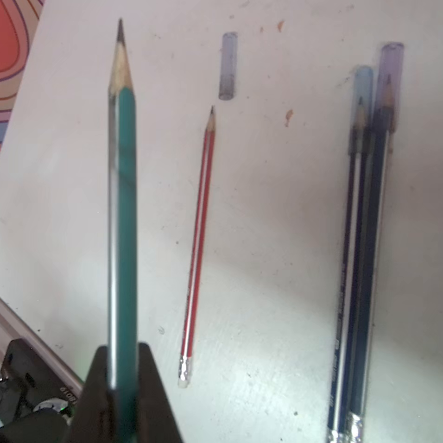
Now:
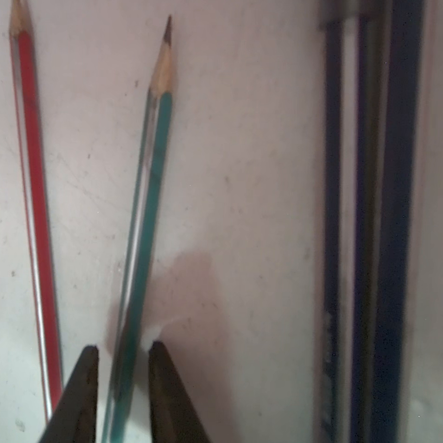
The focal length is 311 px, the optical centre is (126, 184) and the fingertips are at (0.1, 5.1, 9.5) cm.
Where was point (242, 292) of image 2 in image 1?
[305, 257]
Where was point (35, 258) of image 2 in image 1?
[196, 235]
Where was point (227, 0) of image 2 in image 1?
[312, 136]
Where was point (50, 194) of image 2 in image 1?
[209, 204]
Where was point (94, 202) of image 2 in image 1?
[234, 211]
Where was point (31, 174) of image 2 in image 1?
[203, 194]
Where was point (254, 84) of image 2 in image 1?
[320, 170]
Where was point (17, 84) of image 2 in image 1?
[205, 152]
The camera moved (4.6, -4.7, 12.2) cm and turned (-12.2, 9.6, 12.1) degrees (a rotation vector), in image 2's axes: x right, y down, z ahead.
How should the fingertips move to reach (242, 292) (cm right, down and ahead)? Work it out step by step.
In image 1: (305, 257)
Lens distortion: small
With the camera's turn undone = (305, 257) rotated by (12.2, -9.6, -12.1) degrees = (243, 157)
Parallax in y = 157 − 292 = -135 px
Pixels from centre = 157 − 184 = -27 px
Depth = (focal length × move down − pixels from centre × move ahead) / parallax = (311 × (-4.7) − (-27) × 12.2) / (-135) = (-1461.7 − (-329.4)) / (-135) = -1132.3 / (-135) = 8.4 cm
Right of the camera ≈ 3.1 cm
Down from the camera ≈ 2.7 cm
Offset = (right, down, depth) − fingertips = (3.1, 2.7, 8.4) − (0.1, 5.1, 9.5) = (3.0, -2.4, -1.1) cm
Between the fingers? no
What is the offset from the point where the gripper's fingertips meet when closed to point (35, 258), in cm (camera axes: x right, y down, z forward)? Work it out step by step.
In image 1: (196, 235)
Lens distortion: small
With the camera's turn undone = (196, 235) rotated by (12.2, -9.6, -12.1) degrees = (145, 158)
Parallax in x = 145 − 35 = 110 px
Pixels from centre = 145 − 126 = 19 px
Depth = (focal length × move right − pixels from centre × move ahead) / parallax = (311 × 4.6 − 19 × 12.2) / 110 = (1430.6 − 231.8) / 110 = 1198.8 / 110 = 10.9 cm
Right of the camera ≈ -3.2 cm
Down from the camera ≈ 2.4 cm
Offset = (right, down, depth) − fingertips = (-3.2, 2.4, 10.9) − (0.1, 5.1, 9.5) = (-3.3, -2.7, 1.4) cm
Between the fingers? no
